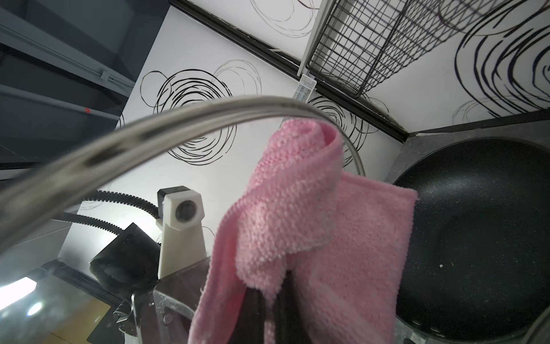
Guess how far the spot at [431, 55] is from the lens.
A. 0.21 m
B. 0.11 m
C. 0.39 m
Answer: C. 0.39 m
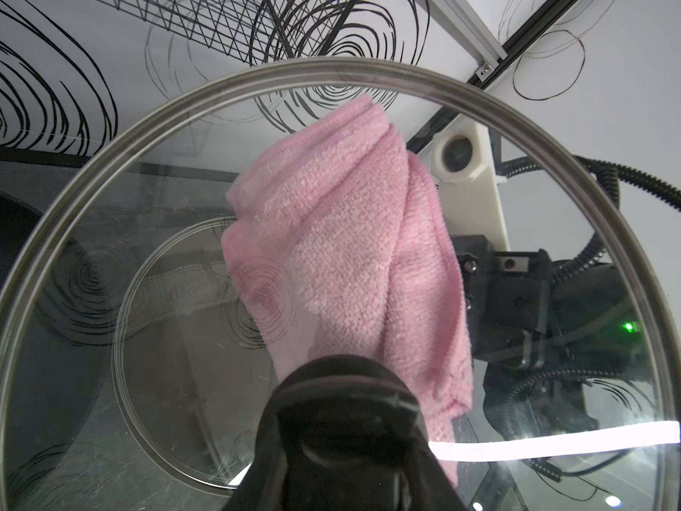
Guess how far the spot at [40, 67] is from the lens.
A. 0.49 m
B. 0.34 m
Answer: B. 0.34 m
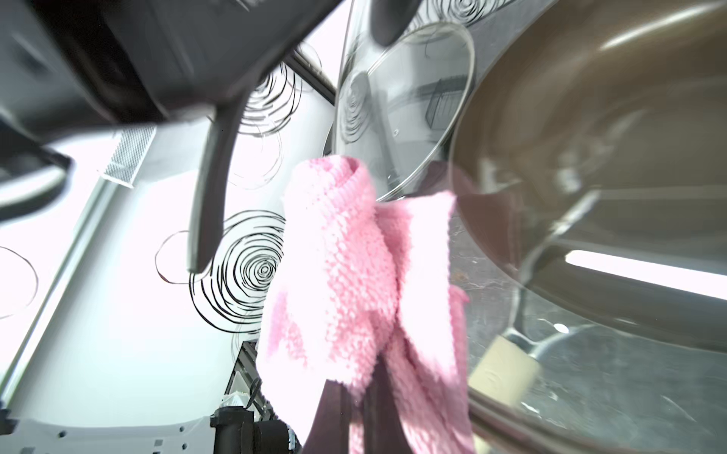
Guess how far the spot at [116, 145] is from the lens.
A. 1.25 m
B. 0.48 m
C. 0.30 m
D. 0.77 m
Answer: B. 0.48 m
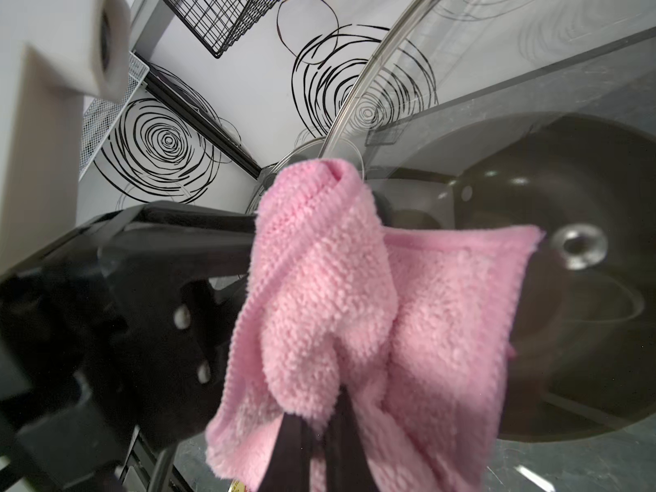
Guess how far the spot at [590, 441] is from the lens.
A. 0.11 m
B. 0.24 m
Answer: B. 0.24 m
